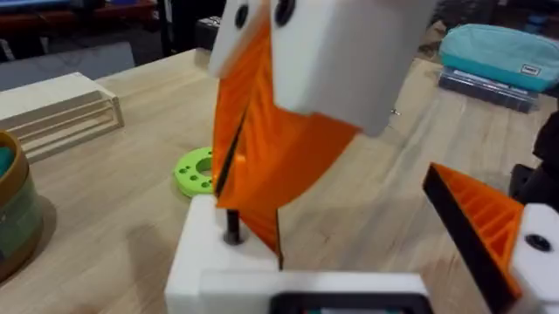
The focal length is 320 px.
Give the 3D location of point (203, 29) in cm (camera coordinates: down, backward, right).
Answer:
(-30.7, -74.4, -17.3)

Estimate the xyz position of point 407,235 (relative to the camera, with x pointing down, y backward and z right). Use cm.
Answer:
(8.8, -37.5, 15.4)

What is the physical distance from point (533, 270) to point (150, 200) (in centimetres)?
36.7

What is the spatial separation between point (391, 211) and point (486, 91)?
0.465 meters

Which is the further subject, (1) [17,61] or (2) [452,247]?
(1) [17,61]

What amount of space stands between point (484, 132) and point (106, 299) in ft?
2.103

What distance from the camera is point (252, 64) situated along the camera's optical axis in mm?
149

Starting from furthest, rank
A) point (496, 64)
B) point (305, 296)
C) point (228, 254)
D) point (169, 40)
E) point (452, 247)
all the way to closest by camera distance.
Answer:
point (169, 40) → point (496, 64) → point (452, 247) → point (228, 254) → point (305, 296)

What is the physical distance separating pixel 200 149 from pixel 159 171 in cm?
6.0

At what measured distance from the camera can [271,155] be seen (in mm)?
115

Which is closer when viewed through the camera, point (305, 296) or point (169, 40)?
point (305, 296)

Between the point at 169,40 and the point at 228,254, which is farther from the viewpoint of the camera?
the point at 169,40

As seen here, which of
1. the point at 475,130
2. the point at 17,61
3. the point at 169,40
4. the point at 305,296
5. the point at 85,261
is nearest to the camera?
the point at 305,296

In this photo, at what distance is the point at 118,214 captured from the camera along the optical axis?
359 mm

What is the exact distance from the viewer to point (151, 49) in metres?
2.924

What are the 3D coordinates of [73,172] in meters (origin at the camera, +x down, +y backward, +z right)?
(0.015, -0.405, -0.259)

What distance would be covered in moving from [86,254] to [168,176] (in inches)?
5.16

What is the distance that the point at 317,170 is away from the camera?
116mm

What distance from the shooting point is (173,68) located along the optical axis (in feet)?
2.218

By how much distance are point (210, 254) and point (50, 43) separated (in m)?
1.557

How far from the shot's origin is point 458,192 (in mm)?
120

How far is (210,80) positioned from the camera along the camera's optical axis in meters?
0.648

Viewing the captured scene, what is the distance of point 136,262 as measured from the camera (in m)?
0.314
